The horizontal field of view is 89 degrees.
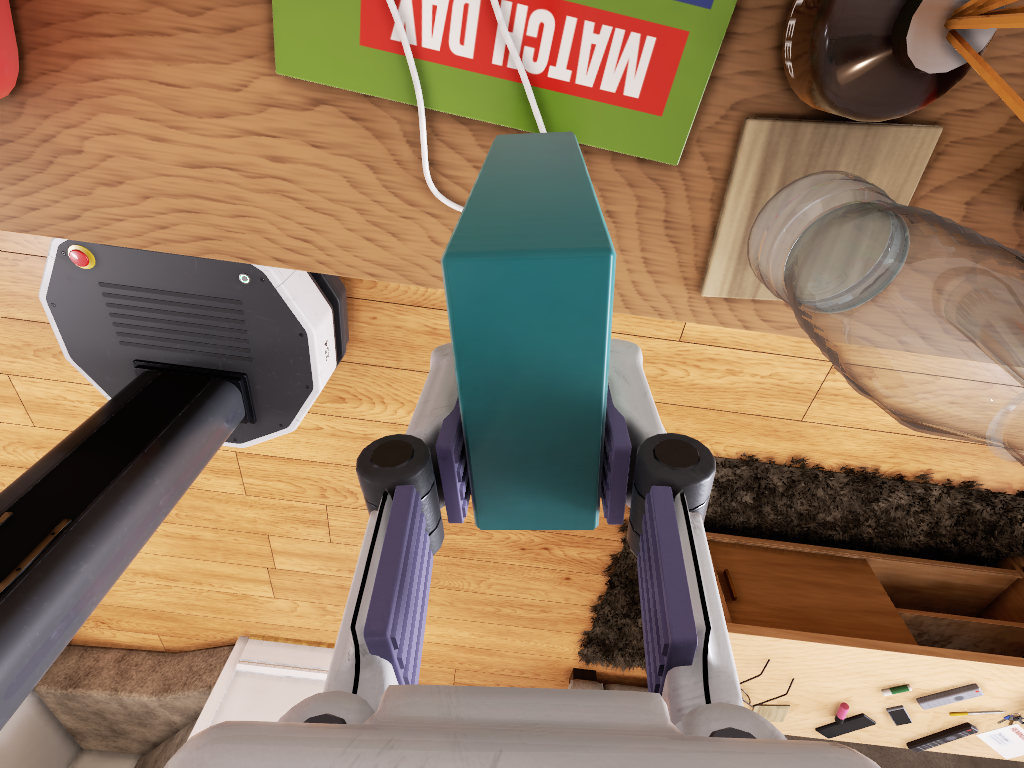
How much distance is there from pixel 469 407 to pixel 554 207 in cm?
4.5

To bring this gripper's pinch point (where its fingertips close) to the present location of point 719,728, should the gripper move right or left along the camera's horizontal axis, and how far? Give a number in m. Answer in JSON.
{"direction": "right", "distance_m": 0.018}

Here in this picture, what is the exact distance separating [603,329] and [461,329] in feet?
0.084

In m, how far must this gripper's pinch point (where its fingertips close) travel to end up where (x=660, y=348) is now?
1.236

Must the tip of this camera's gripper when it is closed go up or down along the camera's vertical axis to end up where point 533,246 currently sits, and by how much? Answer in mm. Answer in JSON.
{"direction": "up", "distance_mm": 30}

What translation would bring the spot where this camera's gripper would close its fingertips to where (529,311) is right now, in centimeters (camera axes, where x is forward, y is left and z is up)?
(-4.4, 0.3, 1.9)

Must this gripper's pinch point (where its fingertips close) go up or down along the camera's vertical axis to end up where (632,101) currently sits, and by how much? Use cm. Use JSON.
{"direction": "up", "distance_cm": 14.7}

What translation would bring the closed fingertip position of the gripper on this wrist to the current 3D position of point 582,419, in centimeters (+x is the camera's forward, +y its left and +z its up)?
(-3.1, -0.8, -0.1)

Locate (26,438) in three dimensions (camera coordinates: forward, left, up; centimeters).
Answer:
(160.5, 150.3, -16.9)

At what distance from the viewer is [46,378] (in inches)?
57.79

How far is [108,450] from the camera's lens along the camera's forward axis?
89.7cm

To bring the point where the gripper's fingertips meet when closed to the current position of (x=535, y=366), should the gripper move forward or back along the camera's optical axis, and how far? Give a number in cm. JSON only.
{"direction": "back", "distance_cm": 3.8}

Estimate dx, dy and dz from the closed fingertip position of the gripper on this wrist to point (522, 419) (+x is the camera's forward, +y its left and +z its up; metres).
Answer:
(-0.031, 0.004, -0.001)

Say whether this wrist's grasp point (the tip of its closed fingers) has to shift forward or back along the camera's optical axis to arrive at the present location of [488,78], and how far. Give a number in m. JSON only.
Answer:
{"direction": "forward", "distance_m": 0.119}

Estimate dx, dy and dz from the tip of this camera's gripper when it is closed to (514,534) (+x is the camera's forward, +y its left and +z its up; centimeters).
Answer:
(160.5, -0.2, -49.9)

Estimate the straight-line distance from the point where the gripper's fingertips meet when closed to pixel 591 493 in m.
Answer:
0.029

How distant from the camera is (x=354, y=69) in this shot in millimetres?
256

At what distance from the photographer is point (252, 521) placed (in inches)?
69.80

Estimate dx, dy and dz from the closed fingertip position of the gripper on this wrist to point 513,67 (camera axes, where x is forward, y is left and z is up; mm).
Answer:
(116, 5, 160)

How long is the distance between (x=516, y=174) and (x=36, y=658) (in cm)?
91.0
